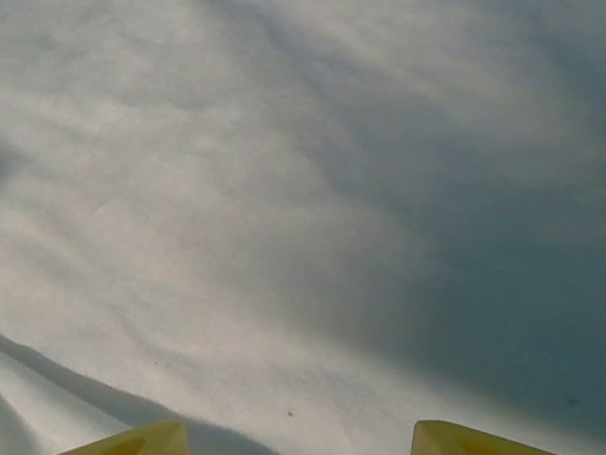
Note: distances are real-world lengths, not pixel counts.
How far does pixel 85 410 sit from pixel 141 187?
0.067 meters

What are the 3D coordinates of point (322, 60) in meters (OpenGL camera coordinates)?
(0.005, 0.042, -0.141)

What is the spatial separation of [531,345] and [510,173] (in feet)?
0.126

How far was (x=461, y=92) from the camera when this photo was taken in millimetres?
130

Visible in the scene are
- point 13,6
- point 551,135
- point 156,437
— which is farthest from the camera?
point 13,6

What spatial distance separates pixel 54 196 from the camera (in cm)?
16.5

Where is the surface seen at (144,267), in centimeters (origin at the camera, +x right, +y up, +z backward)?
(-4.4, -1.1, -15.4)

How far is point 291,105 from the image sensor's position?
0.143 meters

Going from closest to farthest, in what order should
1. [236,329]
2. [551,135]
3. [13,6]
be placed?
[551,135] → [236,329] → [13,6]

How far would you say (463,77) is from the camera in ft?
0.428

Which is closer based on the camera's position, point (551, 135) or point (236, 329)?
point (551, 135)

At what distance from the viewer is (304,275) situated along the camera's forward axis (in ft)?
0.459

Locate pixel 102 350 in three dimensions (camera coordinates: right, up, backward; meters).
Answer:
(-0.058, -0.036, -0.157)

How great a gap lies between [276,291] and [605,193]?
7.9cm

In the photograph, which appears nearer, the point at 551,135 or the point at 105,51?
the point at 551,135

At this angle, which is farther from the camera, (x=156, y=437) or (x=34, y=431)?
(x=34, y=431)

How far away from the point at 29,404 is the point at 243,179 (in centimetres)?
9.6

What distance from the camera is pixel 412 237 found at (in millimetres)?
132

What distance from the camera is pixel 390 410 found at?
132mm

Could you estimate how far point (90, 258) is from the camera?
16.0 cm

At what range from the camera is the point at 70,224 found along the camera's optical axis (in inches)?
6.41
